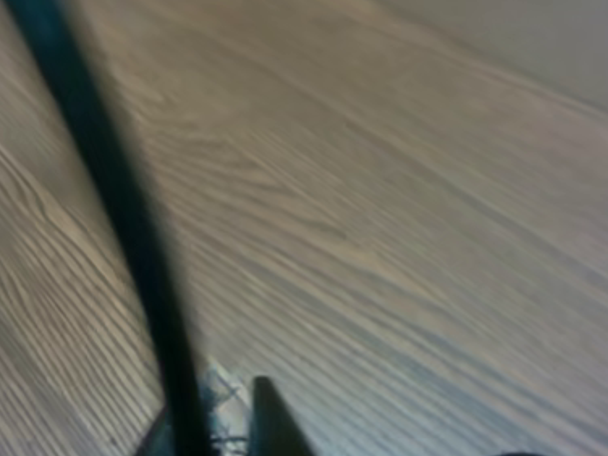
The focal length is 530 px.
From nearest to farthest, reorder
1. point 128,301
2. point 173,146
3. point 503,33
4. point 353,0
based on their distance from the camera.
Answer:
point 128,301
point 173,146
point 503,33
point 353,0

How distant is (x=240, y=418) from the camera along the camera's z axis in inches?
10.57

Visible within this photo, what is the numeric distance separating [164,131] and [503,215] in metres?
0.25

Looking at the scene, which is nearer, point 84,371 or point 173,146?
point 84,371

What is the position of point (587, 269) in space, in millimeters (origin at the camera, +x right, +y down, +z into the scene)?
(176, 25, 354)

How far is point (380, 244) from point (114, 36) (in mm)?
303

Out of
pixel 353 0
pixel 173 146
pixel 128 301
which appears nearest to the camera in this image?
pixel 128 301

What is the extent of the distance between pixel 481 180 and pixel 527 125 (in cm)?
8.2

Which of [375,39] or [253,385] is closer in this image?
[253,385]

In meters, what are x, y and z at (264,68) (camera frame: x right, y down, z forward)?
(-0.035, -0.136, 0.443)

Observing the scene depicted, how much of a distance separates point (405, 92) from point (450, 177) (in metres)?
0.09

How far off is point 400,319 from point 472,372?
0.153 ft

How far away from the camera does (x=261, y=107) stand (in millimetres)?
412

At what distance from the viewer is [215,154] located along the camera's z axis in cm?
37.6

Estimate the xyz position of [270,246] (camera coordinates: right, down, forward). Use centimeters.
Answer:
(-2.2, 1.2, 33.4)

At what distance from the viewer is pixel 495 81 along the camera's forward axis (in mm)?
465

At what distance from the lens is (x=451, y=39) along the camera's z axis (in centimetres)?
49.7

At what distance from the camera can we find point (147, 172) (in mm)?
358

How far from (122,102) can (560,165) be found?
33.5cm

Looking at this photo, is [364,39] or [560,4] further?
[364,39]

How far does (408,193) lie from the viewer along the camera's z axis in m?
0.38

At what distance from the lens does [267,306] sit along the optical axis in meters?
0.31

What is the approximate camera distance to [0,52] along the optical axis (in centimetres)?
41.9
